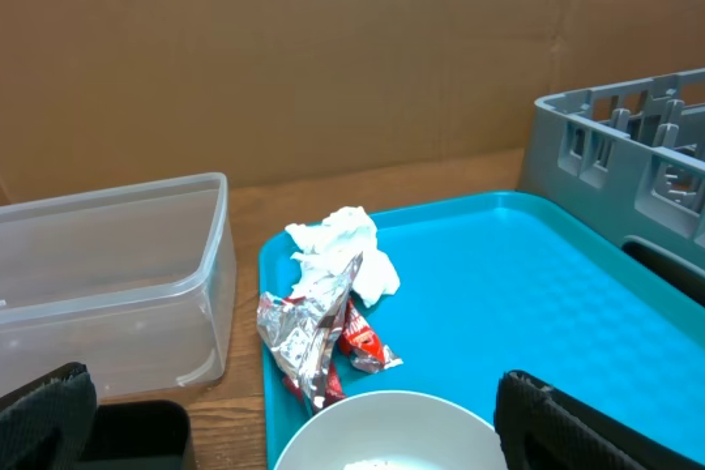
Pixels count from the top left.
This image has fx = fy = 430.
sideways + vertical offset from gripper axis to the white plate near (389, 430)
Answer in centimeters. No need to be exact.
Right by 5 centimeters, down by 12 centimeters.
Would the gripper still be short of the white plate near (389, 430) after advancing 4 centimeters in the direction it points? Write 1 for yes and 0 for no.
1
